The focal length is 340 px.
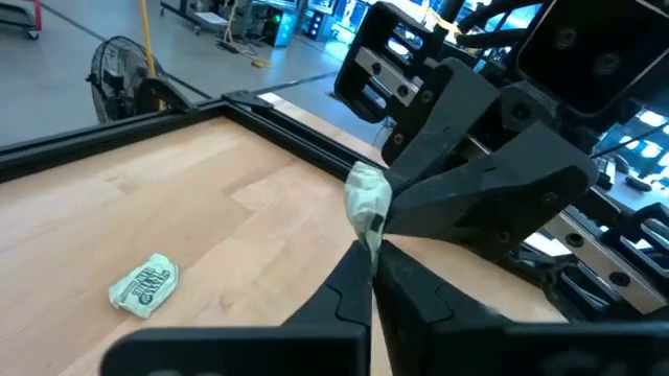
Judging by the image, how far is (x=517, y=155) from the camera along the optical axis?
123 millimetres

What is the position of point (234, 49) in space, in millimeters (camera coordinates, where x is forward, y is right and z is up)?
(3949, -1199, 1666)

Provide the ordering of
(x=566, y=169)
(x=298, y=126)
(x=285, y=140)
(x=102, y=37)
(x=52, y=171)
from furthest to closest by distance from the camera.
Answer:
1. (x=102, y=37)
2. (x=298, y=126)
3. (x=285, y=140)
4. (x=52, y=171)
5. (x=566, y=169)

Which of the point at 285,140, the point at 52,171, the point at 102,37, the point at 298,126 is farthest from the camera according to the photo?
the point at 102,37

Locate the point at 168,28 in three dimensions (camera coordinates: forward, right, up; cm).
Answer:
(369.3, -185.1, 179.5)

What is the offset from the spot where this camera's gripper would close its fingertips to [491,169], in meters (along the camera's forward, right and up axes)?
(0.009, 0.044, 0.027)

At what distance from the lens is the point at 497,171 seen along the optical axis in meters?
0.119

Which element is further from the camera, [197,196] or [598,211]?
[197,196]

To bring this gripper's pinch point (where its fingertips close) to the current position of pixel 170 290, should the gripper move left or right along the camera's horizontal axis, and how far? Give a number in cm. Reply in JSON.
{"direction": "left", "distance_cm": 12.9}

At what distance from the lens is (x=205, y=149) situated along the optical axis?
0.412m

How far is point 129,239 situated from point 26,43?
298.1cm

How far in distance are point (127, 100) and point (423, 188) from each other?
5.247 feet

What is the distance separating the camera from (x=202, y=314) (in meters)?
0.238

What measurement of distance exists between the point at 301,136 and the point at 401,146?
38.1 centimetres

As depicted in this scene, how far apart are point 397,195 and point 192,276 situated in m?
0.214

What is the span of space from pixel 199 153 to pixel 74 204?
14.8cm

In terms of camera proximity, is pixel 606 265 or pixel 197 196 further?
pixel 197 196

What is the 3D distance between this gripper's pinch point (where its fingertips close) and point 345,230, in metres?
0.278

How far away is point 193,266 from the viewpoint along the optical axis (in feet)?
0.880

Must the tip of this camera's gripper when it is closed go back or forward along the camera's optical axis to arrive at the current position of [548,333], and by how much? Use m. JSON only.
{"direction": "back", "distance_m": 0.075}

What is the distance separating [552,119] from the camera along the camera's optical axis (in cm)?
14.1

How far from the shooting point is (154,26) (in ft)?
11.711

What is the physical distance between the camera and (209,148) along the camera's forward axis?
417 mm

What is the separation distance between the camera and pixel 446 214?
0.113 m

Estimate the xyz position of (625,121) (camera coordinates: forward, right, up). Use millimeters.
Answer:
(137, 118, 29)

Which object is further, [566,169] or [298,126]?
[298,126]

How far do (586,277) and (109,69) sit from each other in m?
1.675
